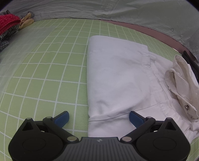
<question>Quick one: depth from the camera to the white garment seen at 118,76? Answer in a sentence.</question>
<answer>I'd say 17.0cm.</answer>
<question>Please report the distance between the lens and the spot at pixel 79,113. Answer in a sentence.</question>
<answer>The camera is 15.8cm from the spot at pixel 79,113.</answer>
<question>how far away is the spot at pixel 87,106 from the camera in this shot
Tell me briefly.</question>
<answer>Somewhere near 16.6cm.</answer>
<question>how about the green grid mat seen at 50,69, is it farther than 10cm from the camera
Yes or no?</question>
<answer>yes</answer>
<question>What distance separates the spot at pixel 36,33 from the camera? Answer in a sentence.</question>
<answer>It's roughly 26.4cm from the lens.</answer>
